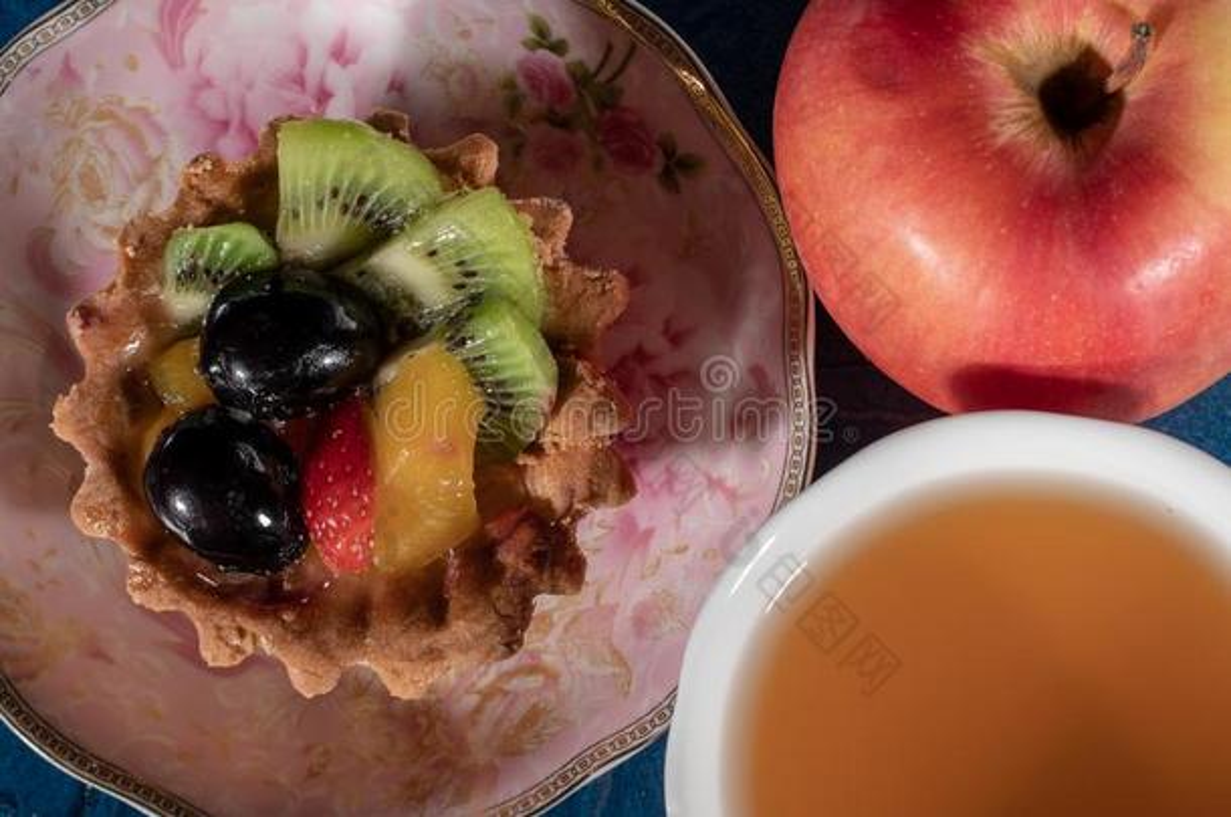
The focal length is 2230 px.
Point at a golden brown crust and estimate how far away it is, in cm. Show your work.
Position in the image: (307, 600)
Edges: (69, 321), (574, 592)
Size in the image = sqrt((574 - 69)^2 + (592 - 321)^2) = 573 px
Actual size: about 8.4 cm
Depth = focal length * actual size / size in the image = 2230 * 8.4 / 573 = 32.7 cm
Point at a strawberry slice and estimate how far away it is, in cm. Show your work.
Position in the image: (342, 489)
Edges: (342, 404), (342, 571)
Size in the image = 571 - 404 = 167 px
Actual size: about 2.4 cm
Depth = focal length * actual size / size in the image = 2230 * 2.4 / 167 = 32.0 cm
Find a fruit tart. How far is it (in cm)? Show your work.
Position in the image: (348, 406)
Edges: (323, 120), (392, 692)
Size in the image = sqrt((392 - 323)^2 + (692 - 120)^2) = 576 px
Actual size: about 8.4 cm
Depth = focal length * actual size / size in the image = 2230 * 8.4 / 576 = 32.5 cm
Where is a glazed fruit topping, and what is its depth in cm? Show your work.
Position in the image: (424, 458)
Edges: (414, 567), (434, 343)
Size in the image = sqrt((434 - 414)^2 + (567 - 343)^2) = 225 px
Actual size: about 3.1 cm
Depth = focal length * actual size / size in the image = 2230 * 3.1 / 225 = 30.7 cm
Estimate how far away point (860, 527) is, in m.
0.297
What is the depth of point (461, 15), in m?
0.349
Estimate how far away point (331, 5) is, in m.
0.350
